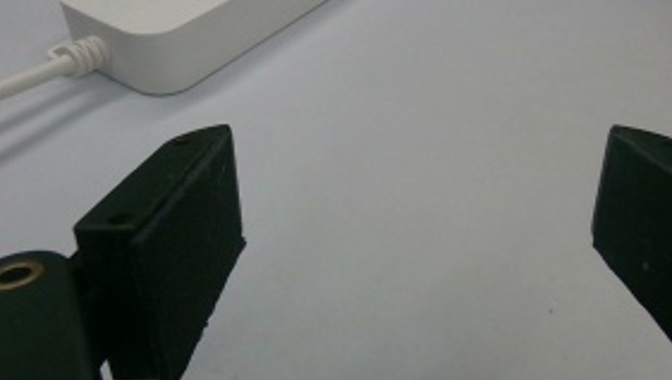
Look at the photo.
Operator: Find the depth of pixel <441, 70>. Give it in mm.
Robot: 261 mm
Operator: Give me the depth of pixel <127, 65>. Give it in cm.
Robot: 23.6 cm
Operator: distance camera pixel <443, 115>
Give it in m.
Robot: 0.236 m
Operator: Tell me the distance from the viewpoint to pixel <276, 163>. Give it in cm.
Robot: 21.5 cm
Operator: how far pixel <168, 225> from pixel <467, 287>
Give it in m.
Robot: 0.118 m
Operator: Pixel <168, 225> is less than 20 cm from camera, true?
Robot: yes
